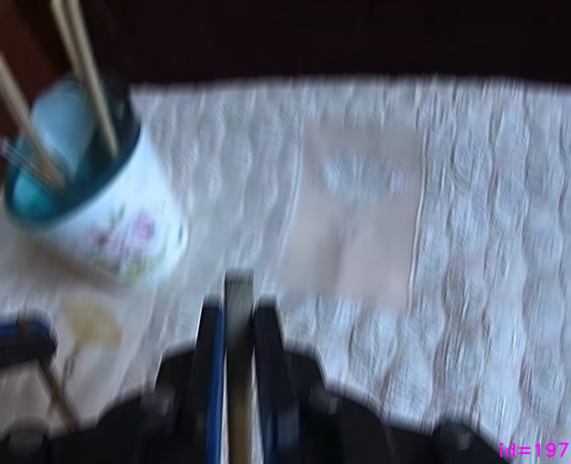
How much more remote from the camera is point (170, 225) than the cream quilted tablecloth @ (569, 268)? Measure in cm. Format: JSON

{"result_cm": 8}

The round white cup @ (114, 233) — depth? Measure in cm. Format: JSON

{"result_cm": 27}

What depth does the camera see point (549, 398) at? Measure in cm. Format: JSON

{"result_cm": 20}

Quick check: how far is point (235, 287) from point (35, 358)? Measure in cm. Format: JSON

{"result_cm": 12}

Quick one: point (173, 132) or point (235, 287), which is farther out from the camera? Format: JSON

{"result": "point (173, 132)"}

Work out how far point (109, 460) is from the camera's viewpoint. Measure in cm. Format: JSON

{"result_cm": 6}

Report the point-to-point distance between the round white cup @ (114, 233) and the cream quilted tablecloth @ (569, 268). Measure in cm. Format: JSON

{"result_cm": 31}

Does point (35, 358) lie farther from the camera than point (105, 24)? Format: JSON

{"result": false}

